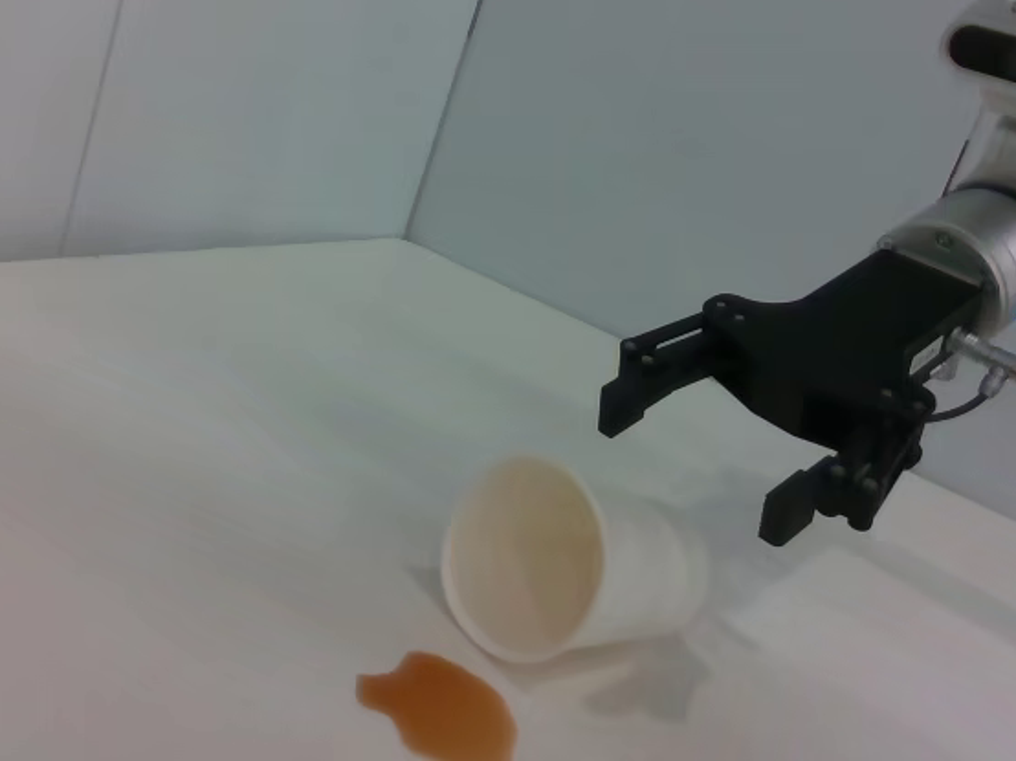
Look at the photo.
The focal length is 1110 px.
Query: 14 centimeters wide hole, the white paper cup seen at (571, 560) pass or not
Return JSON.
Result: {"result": true}
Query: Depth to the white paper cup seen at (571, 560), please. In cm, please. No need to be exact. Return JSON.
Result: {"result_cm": 40}
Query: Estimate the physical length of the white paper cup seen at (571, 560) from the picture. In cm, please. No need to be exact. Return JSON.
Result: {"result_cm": 10}
